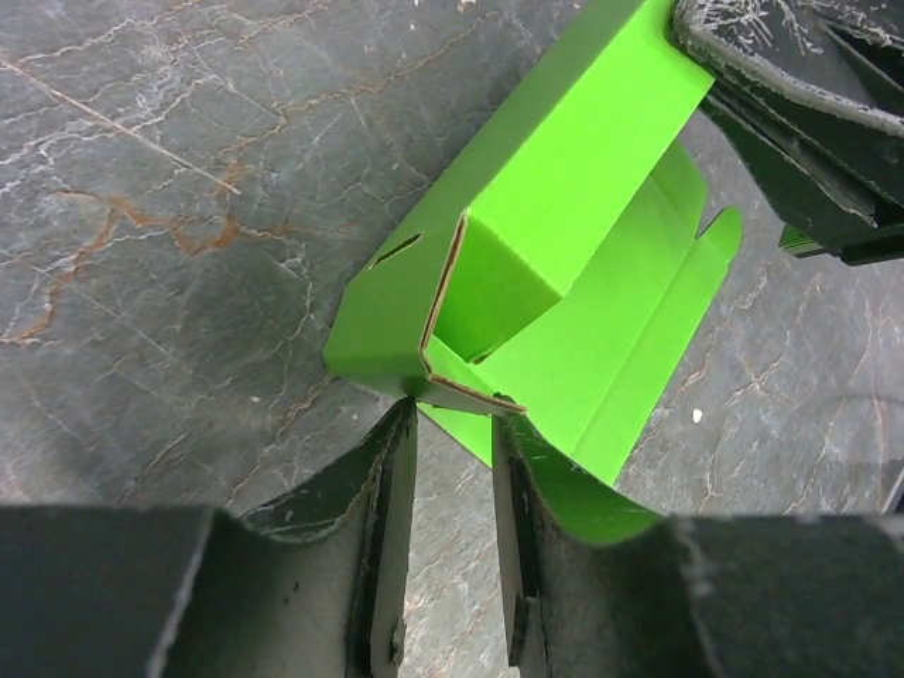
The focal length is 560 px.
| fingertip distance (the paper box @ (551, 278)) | 0.06 meters |
